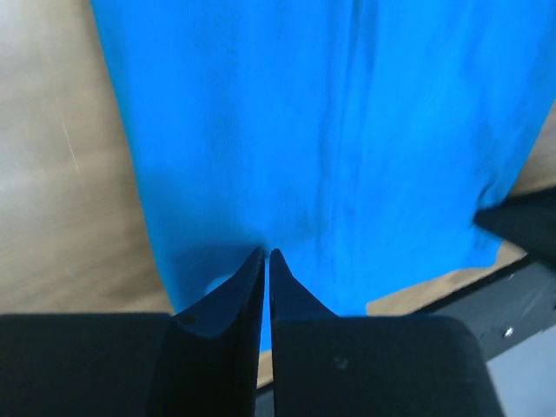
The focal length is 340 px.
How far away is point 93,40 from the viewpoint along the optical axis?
0.096 meters

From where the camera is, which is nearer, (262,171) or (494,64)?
(262,171)

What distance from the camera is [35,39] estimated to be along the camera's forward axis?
91mm

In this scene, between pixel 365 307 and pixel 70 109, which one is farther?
pixel 365 307

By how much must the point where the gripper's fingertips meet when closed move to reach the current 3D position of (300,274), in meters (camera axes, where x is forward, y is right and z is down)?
(0.025, 0.016, 0.013)

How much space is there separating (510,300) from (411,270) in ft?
0.498

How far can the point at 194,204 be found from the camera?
132 mm

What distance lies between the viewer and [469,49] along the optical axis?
0.152 m

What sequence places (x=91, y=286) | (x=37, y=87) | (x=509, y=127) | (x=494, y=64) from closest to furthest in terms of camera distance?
(x=37, y=87)
(x=91, y=286)
(x=494, y=64)
(x=509, y=127)

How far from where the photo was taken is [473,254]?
0.235 meters

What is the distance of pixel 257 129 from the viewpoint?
129 millimetres

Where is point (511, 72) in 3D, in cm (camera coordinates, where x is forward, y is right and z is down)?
(16.8, 11.5, -7.0)

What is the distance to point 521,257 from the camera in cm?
27.1

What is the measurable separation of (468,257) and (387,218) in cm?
9.3

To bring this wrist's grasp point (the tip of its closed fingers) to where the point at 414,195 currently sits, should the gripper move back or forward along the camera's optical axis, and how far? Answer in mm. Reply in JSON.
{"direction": "forward", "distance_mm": 34}

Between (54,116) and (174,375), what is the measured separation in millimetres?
98

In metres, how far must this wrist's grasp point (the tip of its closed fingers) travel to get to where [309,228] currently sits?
0.027

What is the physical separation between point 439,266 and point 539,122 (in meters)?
0.102

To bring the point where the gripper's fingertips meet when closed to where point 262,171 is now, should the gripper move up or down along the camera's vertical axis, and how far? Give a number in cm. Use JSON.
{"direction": "up", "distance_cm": 3.5}

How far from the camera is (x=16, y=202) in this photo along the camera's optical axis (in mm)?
108

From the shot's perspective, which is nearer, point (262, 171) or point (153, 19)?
point (153, 19)

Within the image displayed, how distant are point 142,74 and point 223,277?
89mm

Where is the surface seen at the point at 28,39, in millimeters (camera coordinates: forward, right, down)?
(91, -68, -47)

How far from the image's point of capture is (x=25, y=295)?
125mm

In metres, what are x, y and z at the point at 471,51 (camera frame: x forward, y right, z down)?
(0.153, 0.087, -0.073)

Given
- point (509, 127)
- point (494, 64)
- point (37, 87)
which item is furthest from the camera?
point (509, 127)
